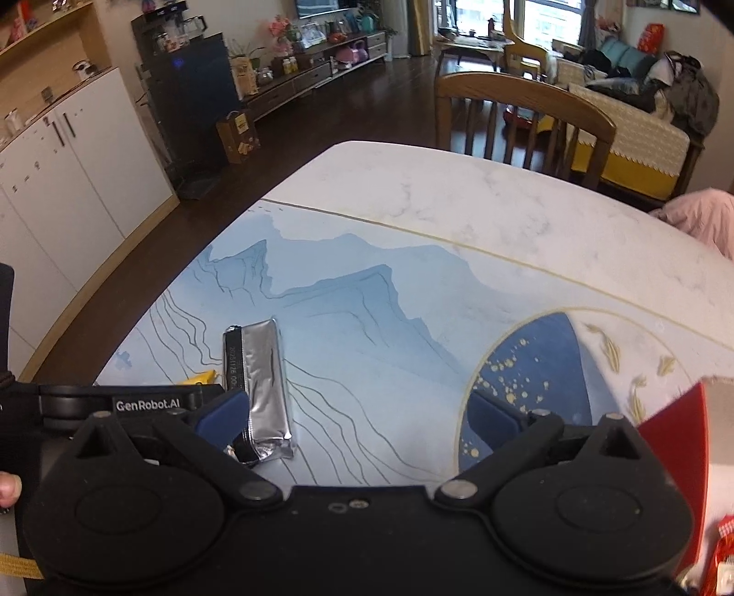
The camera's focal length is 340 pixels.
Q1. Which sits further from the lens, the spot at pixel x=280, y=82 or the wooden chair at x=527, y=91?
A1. The more distant is the spot at pixel x=280, y=82.

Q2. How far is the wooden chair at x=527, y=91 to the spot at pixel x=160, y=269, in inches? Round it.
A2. ~65 inches

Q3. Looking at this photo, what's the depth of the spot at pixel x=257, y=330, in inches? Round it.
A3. Close to 10 inches.

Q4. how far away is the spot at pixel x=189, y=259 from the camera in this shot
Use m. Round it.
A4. The depth is 1.48 metres.

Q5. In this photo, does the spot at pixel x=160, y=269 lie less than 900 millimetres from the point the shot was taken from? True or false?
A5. False

